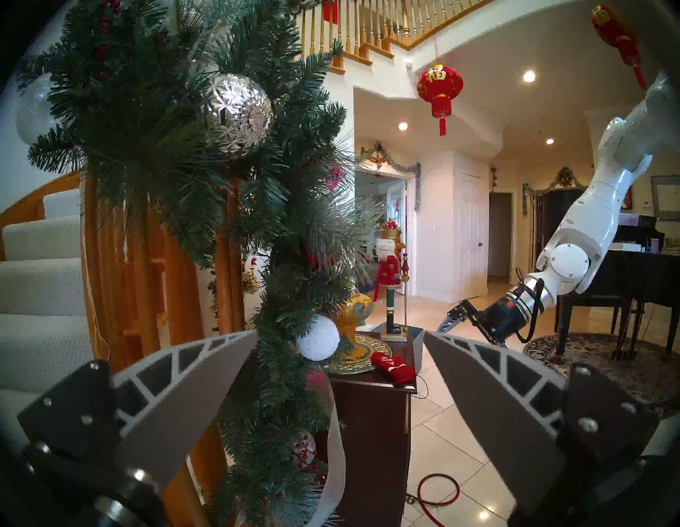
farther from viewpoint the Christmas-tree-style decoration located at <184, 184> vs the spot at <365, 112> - The spot at <365, 112>.
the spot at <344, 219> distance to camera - 0.32 m.
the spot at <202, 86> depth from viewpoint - 0.20 m.
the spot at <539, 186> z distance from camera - 4.30 m.
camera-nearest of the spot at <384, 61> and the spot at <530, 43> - The spot at <530, 43>.
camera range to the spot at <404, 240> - 4.32 m.
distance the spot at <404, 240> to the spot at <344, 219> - 4.16 m.
